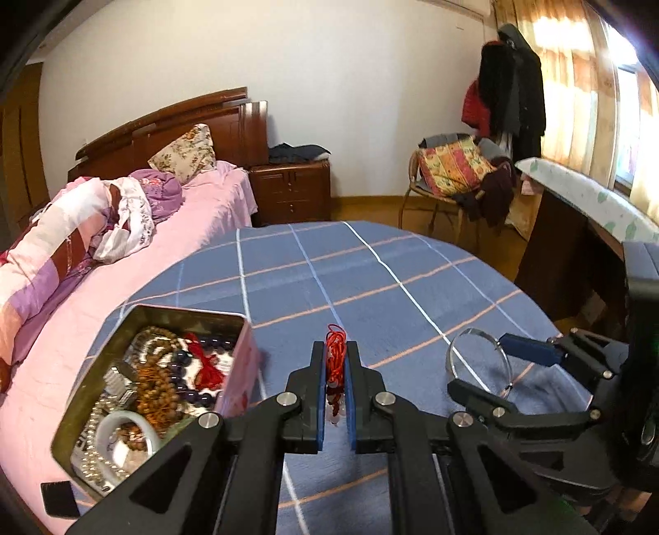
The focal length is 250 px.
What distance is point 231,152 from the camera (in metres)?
1.46

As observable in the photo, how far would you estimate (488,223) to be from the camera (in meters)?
1.11

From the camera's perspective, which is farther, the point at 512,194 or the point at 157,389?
the point at 512,194

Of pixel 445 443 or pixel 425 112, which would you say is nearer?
pixel 445 443

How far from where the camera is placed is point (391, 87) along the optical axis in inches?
59.63

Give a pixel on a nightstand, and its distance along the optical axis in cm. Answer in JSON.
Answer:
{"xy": [293, 189], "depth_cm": 157.1}

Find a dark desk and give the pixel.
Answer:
(577, 255)

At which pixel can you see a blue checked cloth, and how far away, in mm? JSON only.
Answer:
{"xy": [371, 280], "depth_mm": 312}

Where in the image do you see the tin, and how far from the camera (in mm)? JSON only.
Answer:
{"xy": [128, 320], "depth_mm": 202}

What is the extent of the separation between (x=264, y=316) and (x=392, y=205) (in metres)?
2.06

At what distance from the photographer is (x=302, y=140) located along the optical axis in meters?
1.72

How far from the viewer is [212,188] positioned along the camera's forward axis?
47.43 inches

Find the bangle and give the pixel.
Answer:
[479, 332]

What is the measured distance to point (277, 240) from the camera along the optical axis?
0.38m

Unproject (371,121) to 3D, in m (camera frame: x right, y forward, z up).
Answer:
(0.314, 1.687, 1.289)

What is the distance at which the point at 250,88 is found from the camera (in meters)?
1.38

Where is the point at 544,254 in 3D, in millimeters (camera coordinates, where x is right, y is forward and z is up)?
(1022, 895, 144)

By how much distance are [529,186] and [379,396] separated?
130.5 centimetres

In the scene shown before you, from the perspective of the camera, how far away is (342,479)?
0.14 m

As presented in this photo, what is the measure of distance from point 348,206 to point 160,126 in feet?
5.58

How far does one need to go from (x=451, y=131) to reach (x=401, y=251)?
215.0 cm
